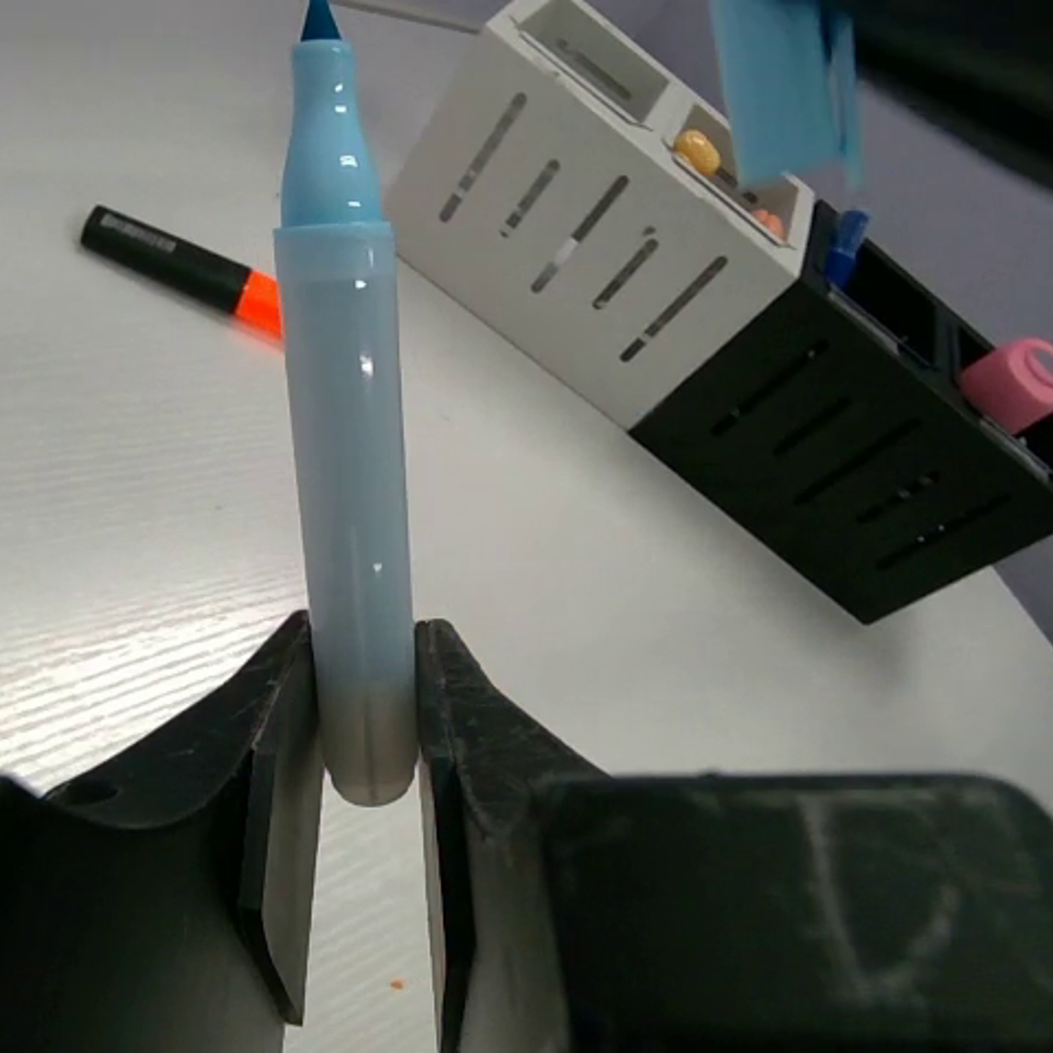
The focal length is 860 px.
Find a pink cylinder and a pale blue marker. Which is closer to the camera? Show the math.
Pink cylinder: at (1021, 382), depth ≈ 43.1 cm
Pale blue marker: at (334, 242), depth ≈ 10.4 cm
Depths: 10.4 < 43.1
Closer: pale blue marker
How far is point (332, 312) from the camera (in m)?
0.11
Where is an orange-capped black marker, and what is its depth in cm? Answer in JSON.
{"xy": [163, 257], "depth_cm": 37.7}
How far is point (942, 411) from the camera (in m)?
0.41
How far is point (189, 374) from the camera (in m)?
0.37
